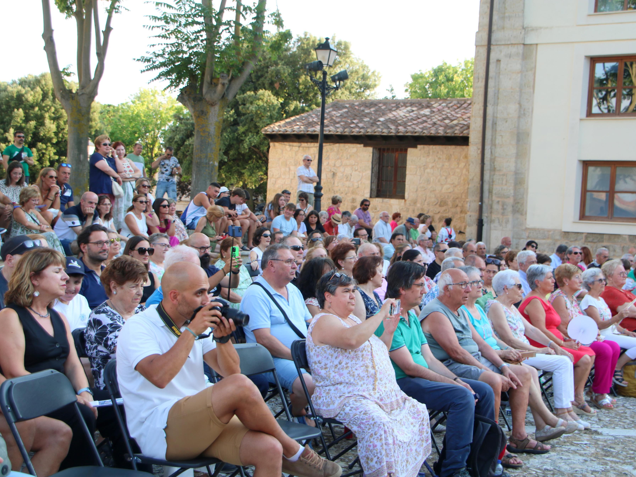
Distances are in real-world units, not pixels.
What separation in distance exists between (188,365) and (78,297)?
1.70 meters

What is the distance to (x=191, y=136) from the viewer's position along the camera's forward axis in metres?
28.9

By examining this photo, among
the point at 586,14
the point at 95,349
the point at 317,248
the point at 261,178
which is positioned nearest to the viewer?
the point at 95,349

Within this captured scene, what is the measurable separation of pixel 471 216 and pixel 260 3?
301 inches

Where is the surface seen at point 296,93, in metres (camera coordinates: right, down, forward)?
(-1.00, -6.85, 29.13)

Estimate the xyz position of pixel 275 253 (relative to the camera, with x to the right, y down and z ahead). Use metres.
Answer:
(-0.34, 0.12, 4.94)

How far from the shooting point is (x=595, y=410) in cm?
616

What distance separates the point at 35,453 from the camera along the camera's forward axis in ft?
10.4

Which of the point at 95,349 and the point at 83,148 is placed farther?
the point at 83,148

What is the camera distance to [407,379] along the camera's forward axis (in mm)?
4400

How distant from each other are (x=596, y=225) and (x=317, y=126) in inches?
367

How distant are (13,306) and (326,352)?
6.09 ft

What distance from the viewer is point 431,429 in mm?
4163

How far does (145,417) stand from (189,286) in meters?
0.68

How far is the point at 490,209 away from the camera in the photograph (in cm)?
1615

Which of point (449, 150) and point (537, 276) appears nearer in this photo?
point (537, 276)

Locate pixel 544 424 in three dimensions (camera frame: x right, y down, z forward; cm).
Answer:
(188, 154, 507)

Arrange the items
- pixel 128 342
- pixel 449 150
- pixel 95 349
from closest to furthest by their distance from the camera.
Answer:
1. pixel 128 342
2. pixel 95 349
3. pixel 449 150

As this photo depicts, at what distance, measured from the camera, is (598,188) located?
50.9 ft

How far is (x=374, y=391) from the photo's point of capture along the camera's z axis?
3918 mm

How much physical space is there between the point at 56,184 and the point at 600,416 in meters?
7.21

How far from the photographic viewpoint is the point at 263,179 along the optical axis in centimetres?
2902

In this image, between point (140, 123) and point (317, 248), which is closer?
point (317, 248)
